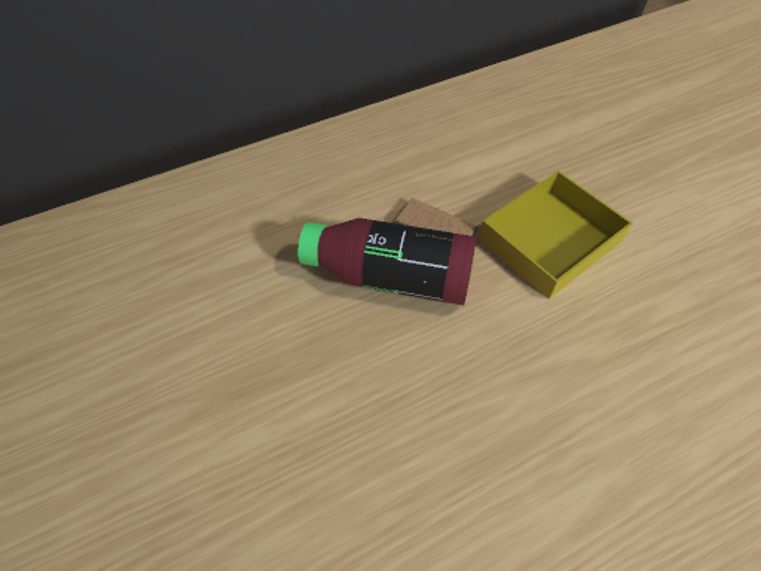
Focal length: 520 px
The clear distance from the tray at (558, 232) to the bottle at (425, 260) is 0.9 inches.
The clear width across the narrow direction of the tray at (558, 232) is 2.7 inches.
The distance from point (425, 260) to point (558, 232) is 5.1 inches.
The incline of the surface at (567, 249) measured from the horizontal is 0°.
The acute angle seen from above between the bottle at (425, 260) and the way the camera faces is 76°.
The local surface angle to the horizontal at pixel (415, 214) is 0°.
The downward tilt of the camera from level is 56°.
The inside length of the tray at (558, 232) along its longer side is 3.2 inches.
